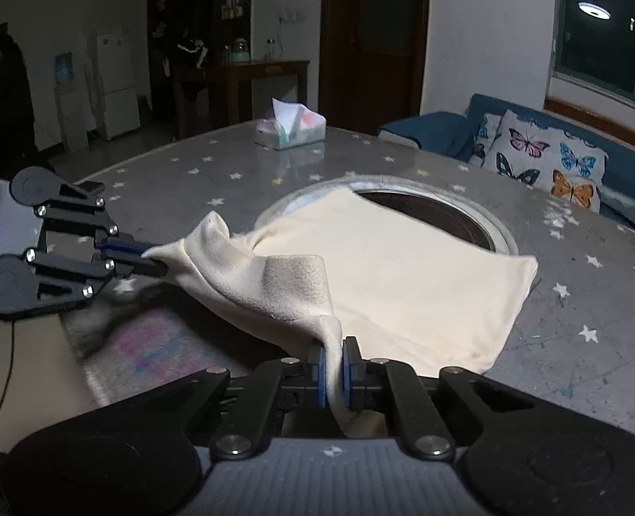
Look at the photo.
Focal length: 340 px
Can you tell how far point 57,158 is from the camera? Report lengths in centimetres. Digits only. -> 313
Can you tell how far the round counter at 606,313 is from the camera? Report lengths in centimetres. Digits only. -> 27
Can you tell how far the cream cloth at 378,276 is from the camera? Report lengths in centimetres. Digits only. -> 32
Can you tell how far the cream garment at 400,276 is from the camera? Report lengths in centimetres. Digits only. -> 32
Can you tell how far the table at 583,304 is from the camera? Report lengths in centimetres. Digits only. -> 28
